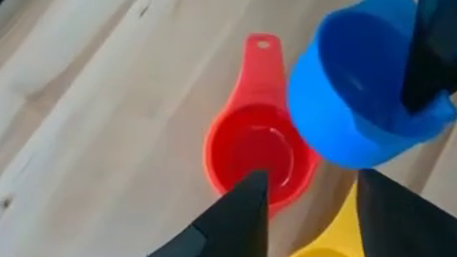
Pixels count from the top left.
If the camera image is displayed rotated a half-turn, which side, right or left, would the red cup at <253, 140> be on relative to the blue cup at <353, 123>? right
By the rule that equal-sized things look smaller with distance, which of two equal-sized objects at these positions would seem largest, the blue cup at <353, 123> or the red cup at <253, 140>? the blue cup
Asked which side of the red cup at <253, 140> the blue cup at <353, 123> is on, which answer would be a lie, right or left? left
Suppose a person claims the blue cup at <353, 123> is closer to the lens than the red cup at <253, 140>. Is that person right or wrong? right
